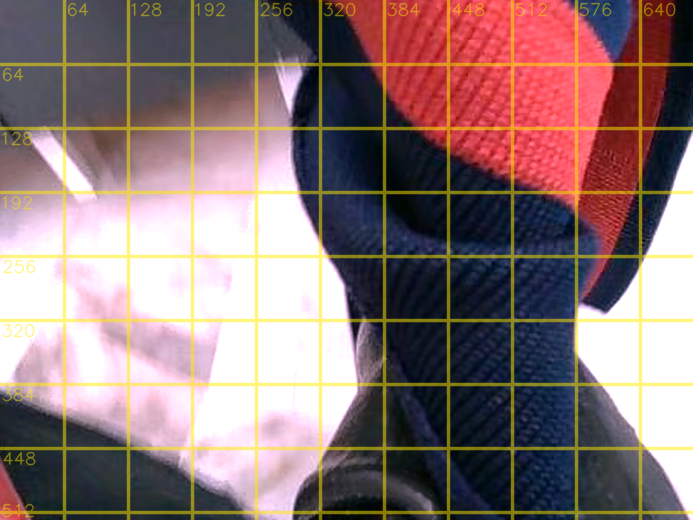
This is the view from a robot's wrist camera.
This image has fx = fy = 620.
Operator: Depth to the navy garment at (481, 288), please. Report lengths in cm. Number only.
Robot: 5.2
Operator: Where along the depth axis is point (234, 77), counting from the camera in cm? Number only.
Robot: 85.9
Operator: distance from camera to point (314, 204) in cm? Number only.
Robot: 6.5
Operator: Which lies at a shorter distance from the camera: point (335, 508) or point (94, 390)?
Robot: point (335, 508)
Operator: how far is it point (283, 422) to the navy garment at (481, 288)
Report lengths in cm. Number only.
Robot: 76.7
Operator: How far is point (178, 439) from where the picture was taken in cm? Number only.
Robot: 79.8
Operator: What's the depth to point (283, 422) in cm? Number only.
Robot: 78.5
